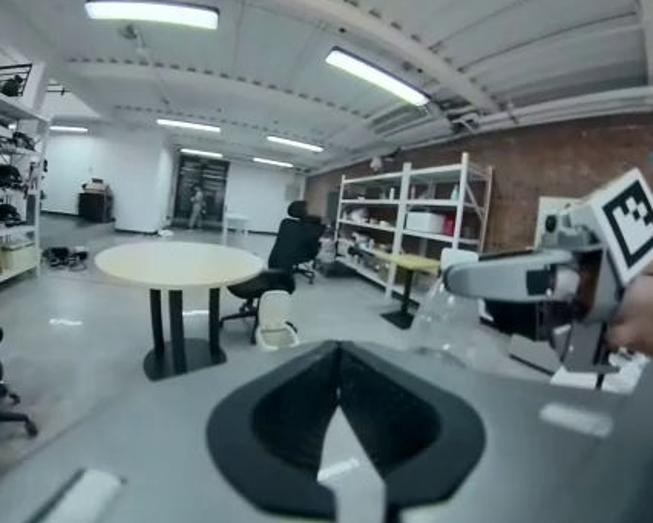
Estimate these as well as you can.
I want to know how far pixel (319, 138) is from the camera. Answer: about 4.73 m
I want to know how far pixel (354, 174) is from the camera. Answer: about 5.28 m
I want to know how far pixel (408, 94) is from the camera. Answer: about 1.87 m
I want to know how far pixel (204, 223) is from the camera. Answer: about 5.95 m
